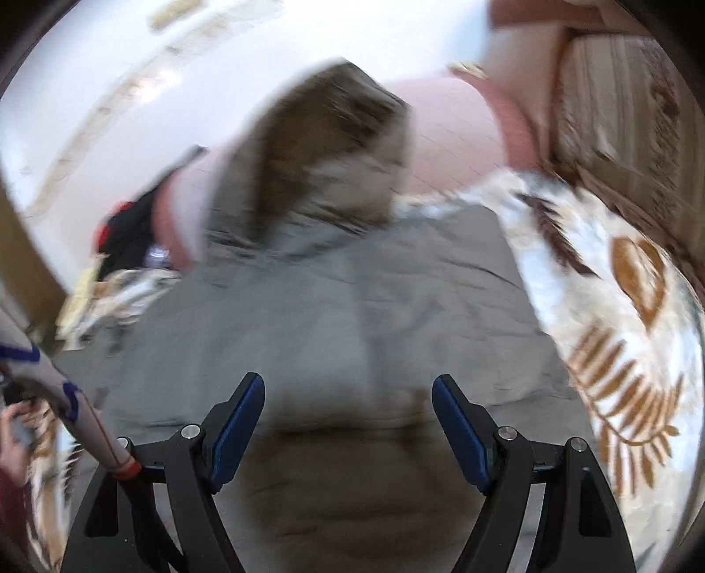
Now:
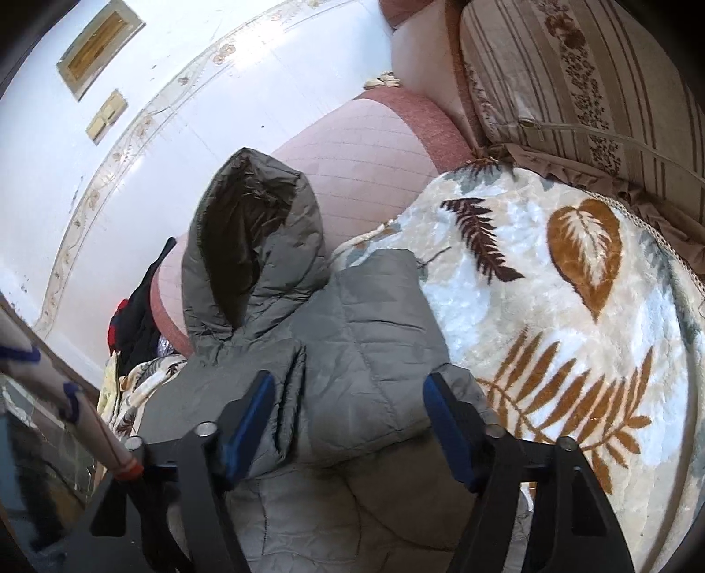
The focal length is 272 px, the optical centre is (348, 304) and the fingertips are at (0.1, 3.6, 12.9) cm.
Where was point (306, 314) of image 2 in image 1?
[371, 248]
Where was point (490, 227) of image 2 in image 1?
[561, 229]
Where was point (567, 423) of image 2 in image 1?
[626, 417]
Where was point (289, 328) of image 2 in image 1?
[345, 255]
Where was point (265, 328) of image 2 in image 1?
[306, 254]
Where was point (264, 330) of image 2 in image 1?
[303, 255]
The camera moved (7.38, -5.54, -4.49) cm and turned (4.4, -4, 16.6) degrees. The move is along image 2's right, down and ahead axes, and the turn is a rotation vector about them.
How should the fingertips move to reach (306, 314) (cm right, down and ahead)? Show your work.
Match in image 1: (371, 248)
Lens distortion: small
Corrected for the turn = (371, 248) rotated by (-4.4, 4, -16.6) degrees = (376, 262)
Parallax in x = 376 - 306 = 70 px
Pixels from centre = 376 - 348 = 28 px
Depth = (focal length * move right - pixels from centre * move ahead) / parallax = (272 * 7.38 - 28 * (-4.49)) / 70 = (2007.36 - (-125.72)) / 70 = 2133.08 / 70 = 30.5 cm
Right of the camera ~ -4.9 cm
Down from the camera ~ 1.2 cm
Offset = (right, down, depth) - fingertips = (-4.9, 1.2, 30.5) - (0.1, 3.6, 12.9) = (-5.0, -2.4, 17.6) cm
Would closing now pinch that exact spot? no
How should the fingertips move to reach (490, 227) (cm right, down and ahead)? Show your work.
Match in image 1: (561, 229)
Lens distortion: too large to triangulate
Depth by eye ~ 28.5 cm
Right of the camera ~ 17.0 cm
Down from the camera ~ -9.3 cm
Offset = (right, down, depth) - fingertips = (17.0, -9.3, 28.5) - (0.1, 3.6, 12.9) = (16.9, -12.9, 15.6) cm
Would closing now pinch that exact spot? no
